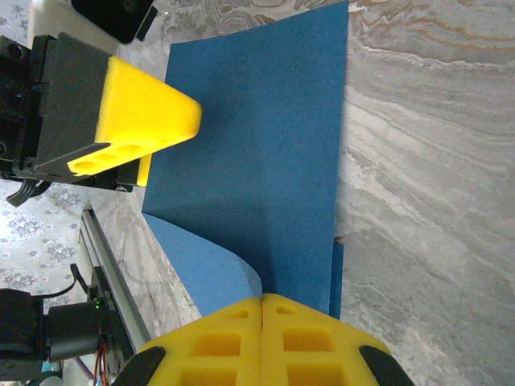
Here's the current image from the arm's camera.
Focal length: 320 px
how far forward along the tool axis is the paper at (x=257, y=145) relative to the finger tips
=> 70 mm
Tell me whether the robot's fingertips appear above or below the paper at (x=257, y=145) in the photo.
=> below
